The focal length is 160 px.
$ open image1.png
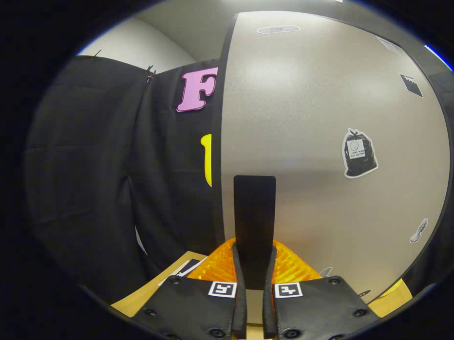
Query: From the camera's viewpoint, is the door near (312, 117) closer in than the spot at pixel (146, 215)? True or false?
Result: True
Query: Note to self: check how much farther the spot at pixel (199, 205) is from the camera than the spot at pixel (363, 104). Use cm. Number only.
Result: 73.2
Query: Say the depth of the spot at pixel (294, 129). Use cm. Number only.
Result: 13.2
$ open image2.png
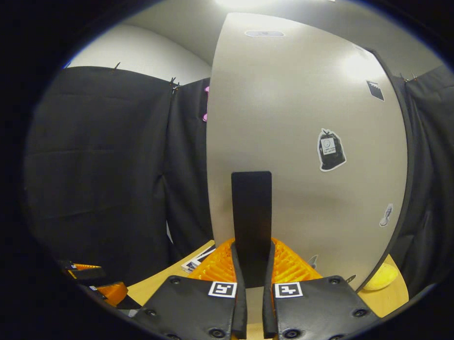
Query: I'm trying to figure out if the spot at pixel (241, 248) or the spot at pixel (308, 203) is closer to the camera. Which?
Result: spot at pixel (241, 248)
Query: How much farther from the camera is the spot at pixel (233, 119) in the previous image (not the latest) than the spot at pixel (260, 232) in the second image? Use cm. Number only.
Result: 4.0
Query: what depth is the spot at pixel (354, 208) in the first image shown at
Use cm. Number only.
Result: 11.6
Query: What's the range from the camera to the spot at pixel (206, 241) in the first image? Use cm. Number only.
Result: 84.4
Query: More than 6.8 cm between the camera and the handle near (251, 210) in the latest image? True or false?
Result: True
